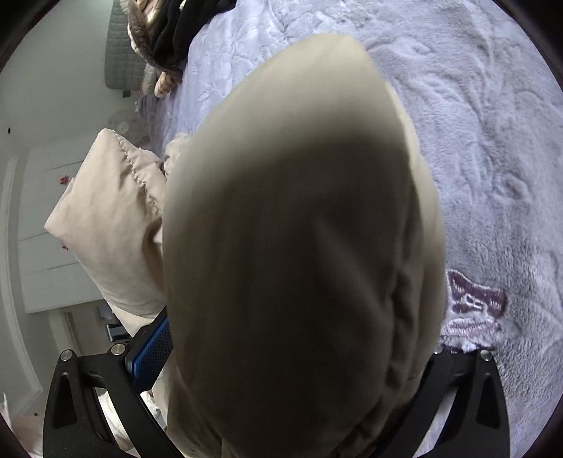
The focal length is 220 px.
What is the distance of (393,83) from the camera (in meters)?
0.070

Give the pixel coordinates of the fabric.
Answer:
[299,246]
